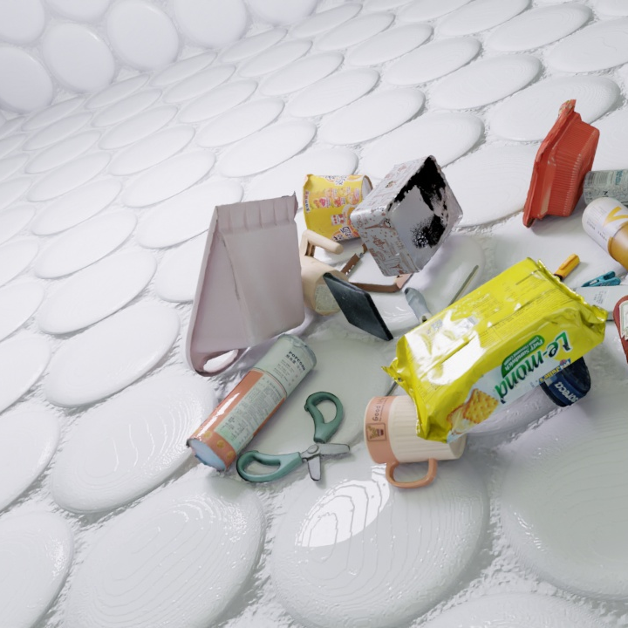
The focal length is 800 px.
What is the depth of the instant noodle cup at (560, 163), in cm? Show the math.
Opposite edges: (575, 100), (526, 226)
Actual size parallel to the image plane ≈ 22.1 cm
Apparent size = sqrt((575 - 526)^2 + (226 - 100)^2) = 135 px
Distance = focal length * actual size / apparent size = 800 * 22.1 / 135 = 131.0 cm
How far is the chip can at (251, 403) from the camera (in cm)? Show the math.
Opposite edges: (303, 341), (201, 462)
Actual size parallel to the image plane ≈ 22.6 cm
Apparent size = sqrt((303 - 201)^2 + (462 - 341)^2) = 158 px
Distance = focal length * actual size / apparent size = 800 * 22.6 / 158 = 114.4 cm
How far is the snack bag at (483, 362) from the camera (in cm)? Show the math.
Opposite edges: (417, 435), (606, 311)
Actual size parallel to the image plane ≈ 26.2 cm
Apparent size = sqrt((606 - 417)^2 + (435 - 311)^2) = 226 px
Distance = focal length * actual size / apparent size = 800 * 26.2 / 226 = 92.7 cm
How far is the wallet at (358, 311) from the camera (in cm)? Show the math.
Opposite edges: (323, 274), (392, 338)
Actual size parallel to the image plane ≈ 14.4 cm
Apparent size = sqrt((392 - 323)^2 + (338 - 274)^2) = 94 px
Distance = focal length * actual size / apparent size = 800 * 14.4 / 94 = 122.6 cm
